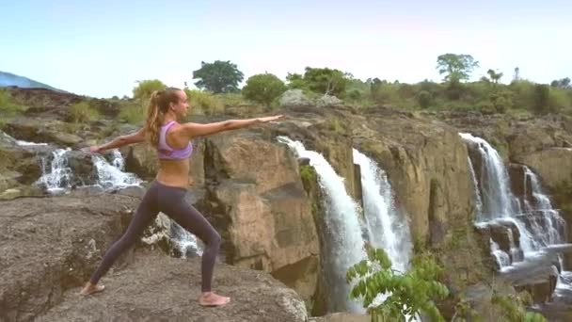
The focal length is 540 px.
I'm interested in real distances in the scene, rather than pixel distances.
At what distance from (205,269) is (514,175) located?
2036cm

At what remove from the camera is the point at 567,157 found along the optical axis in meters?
22.2

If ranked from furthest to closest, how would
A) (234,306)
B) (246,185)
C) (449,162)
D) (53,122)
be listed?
(449,162) > (53,122) > (246,185) > (234,306)

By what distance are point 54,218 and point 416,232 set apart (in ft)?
40.5

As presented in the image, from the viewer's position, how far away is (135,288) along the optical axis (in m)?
4.34

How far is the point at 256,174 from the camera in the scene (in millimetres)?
10516

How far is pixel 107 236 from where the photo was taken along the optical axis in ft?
16.9

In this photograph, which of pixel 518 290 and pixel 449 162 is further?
pixel 449 162

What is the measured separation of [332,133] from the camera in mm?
14094

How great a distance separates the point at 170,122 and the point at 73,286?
1830 millimetres

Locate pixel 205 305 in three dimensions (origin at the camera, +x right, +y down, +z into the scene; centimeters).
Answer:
(-58, 104, 390)

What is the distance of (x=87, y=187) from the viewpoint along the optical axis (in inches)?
380

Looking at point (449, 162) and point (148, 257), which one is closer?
point (148, 257)

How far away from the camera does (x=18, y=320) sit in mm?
3963

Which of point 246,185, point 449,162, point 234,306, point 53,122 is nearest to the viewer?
point 234,306

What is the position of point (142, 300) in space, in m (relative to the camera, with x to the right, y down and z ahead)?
(-1.07, 1.05, 4.07)

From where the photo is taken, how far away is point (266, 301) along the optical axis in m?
4.10

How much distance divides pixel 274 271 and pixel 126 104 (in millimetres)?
9356

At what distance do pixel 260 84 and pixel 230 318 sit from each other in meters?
24.9

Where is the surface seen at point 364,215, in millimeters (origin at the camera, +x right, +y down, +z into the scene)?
(2023, 1393, 13992)

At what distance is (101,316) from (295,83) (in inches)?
1242

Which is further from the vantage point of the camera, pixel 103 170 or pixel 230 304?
pixel 103 170

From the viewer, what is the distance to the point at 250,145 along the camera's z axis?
35.1ft
